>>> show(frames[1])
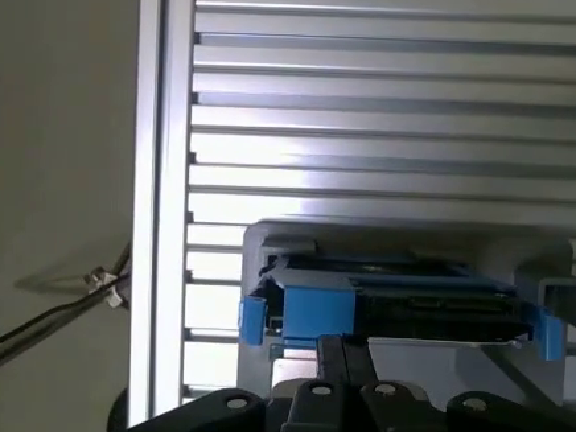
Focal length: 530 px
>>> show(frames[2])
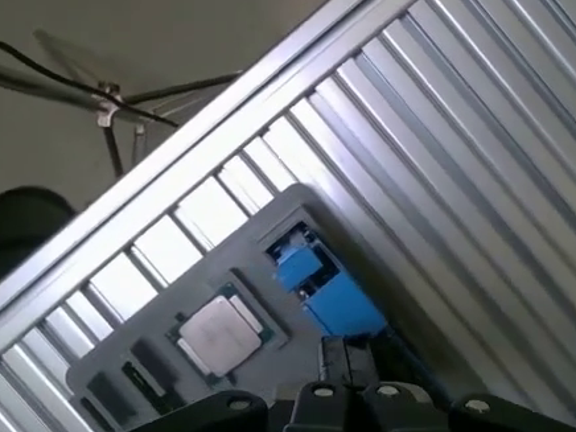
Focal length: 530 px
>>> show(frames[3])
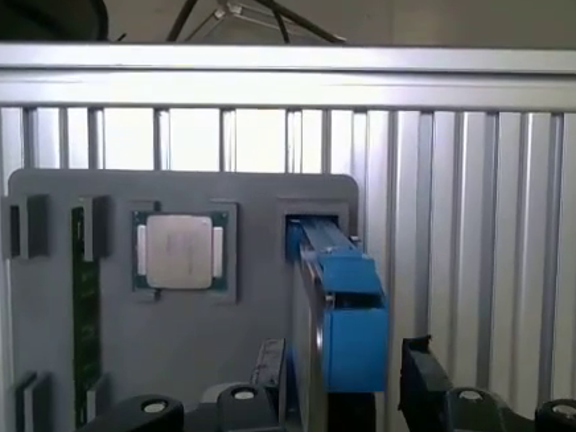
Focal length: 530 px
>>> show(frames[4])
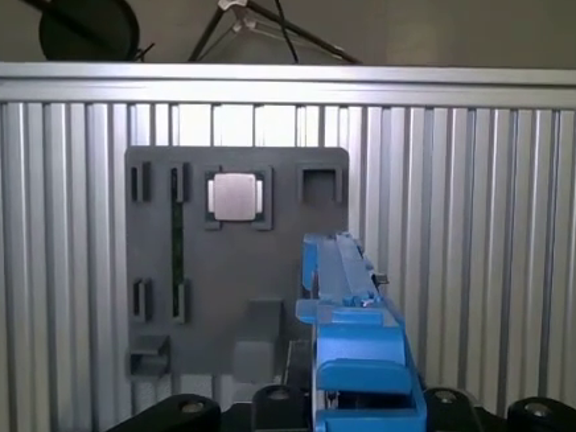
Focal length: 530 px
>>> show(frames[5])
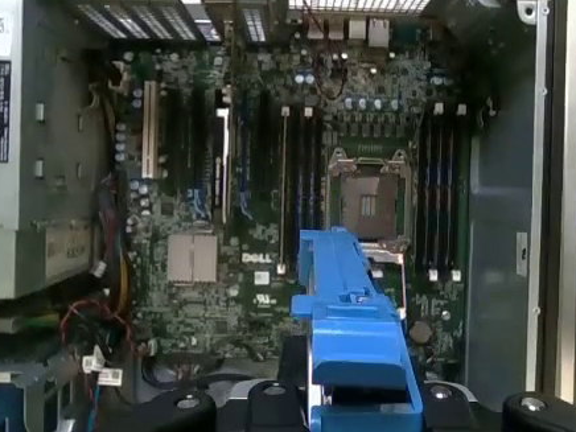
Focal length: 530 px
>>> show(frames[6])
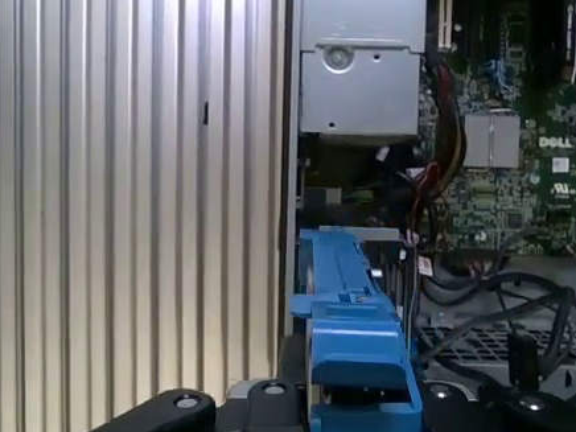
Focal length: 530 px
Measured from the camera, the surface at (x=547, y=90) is 41.9 cm away.
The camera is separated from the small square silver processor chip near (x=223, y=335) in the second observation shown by 33.2 cm.
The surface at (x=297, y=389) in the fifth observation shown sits 11.7 cm from the camera.
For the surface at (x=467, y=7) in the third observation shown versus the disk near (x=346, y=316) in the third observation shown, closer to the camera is the disk near (x=346, y=316) in the third observation shown.
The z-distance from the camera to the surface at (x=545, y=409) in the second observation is 35.4 cm.
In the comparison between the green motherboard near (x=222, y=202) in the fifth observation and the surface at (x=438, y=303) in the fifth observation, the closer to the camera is the green motherboard near (x=222, y=202) in the fifth observation.
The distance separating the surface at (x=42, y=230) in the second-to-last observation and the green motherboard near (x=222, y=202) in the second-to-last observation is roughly 12.8 cm.
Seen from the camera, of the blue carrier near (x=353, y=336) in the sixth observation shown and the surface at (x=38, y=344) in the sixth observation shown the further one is the surface at (x=38, y=344) in the sixth observation shown.
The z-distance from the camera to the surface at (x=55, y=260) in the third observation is 30.7 cm.
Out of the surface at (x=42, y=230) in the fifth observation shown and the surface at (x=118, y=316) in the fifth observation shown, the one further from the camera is the surface at (x=118, y=316) in the fifth observation shown.
